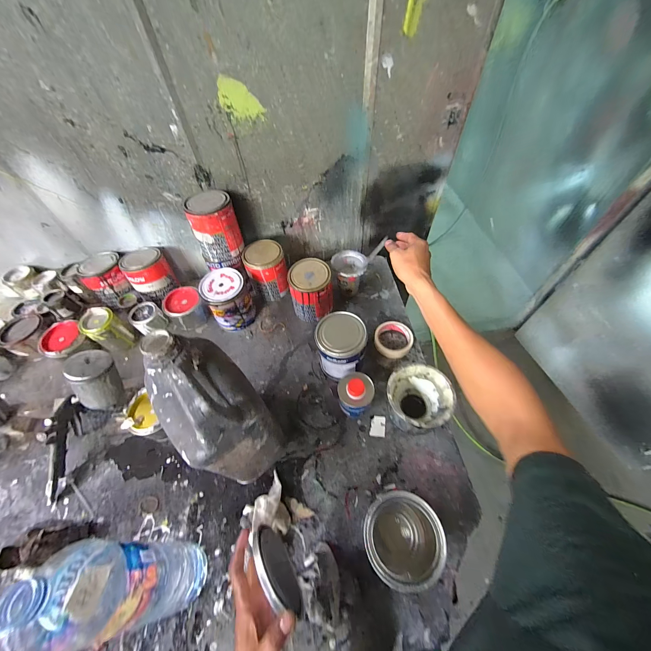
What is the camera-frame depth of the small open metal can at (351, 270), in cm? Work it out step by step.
Edges: (349, 250), (349, 296)
True size across the line of sight ≈ 12.9 cm
Size in the image = 296 - 250 = 46 px
Focal length ≈ 270 px
Depth = focal length * true size / size in the image = 270 * 12.9 / 46 = 75.7 cm
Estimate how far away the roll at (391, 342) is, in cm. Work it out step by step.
Edges: (374, 340), (414, 340)
True size across the line of sight ≈ 10.1 cm
Size in the image = 414 - 374 = 40 px
Depth = focal length * true size / size in the image = 270 * 10.1 / 40 = 68.2 cm
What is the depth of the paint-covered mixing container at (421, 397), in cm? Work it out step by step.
Edges: (387, 397), (455, 397)
True size across the line of sight ≈ 14.2 cm
Size in the image = 455 - 387 = 68 px
Depth = focal length * true size / size in the image = 270 * 14.2 / 68 = 56.4 cm
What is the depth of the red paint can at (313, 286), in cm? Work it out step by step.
Edges: (310, 257), (310, 322)
True size across the line of sight ≈ 17.1 cm
Size in the image = 322 - 257 = 65 px
Depth = focal length * true size / size in the image = 270 * 17.1 / 65 = 71.0 cm
